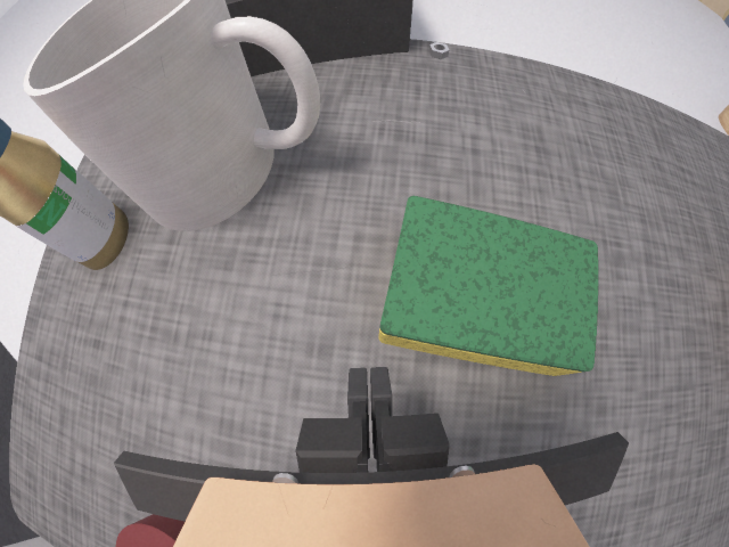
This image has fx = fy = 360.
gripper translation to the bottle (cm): 14.9 to the left, then 6.8 up, then 3.4 forward
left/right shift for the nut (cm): 5.4 to the right
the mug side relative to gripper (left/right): left
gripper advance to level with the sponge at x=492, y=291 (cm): 3.2
